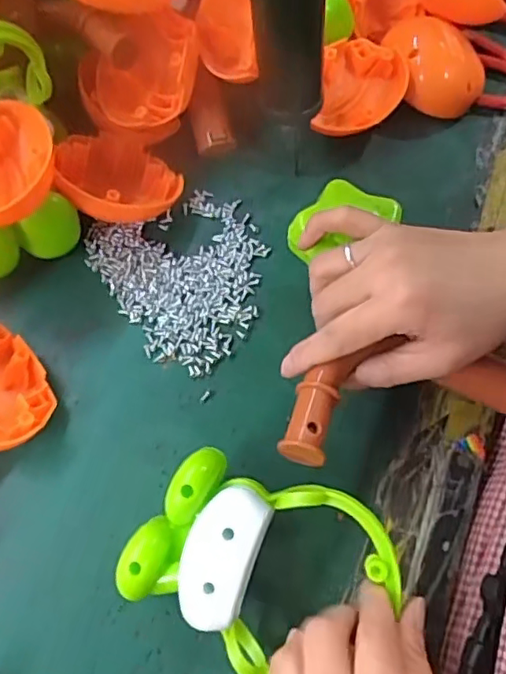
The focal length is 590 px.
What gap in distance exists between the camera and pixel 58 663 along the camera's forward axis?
0.320 meters

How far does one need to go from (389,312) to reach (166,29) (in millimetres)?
258

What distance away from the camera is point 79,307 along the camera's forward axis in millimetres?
399

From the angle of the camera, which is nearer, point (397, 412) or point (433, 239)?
point (433, 239)

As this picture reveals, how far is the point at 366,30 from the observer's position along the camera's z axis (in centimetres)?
50.0

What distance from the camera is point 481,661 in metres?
0.282

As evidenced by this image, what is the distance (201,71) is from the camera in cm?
40.7

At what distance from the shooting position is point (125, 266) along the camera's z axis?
0.403 metres

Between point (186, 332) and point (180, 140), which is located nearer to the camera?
point (186, 332)

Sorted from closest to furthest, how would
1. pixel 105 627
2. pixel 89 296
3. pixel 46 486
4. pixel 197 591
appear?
pixel 197 591
pixel 105 627
pixel 46 486
pixel 89 296

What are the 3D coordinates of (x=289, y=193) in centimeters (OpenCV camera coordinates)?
(2.7, -10.7, 43.2)

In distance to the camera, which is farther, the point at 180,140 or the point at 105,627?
the point at 180,140

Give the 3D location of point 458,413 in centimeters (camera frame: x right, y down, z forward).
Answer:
(12.6, 4.7, 36.9)

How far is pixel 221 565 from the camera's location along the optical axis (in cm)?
28.6

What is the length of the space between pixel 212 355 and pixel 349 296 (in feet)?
0.369

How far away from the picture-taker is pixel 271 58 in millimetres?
333

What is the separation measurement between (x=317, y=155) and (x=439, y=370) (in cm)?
20.9

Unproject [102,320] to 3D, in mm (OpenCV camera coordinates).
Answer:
(-102, -11, 395)

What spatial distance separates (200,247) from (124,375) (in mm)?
105

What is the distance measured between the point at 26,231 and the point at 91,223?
5.0 cm

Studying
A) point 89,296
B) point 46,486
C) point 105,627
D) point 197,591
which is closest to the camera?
point 197,591

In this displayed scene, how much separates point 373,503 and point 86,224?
0.876 ft

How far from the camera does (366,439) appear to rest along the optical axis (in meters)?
0.365
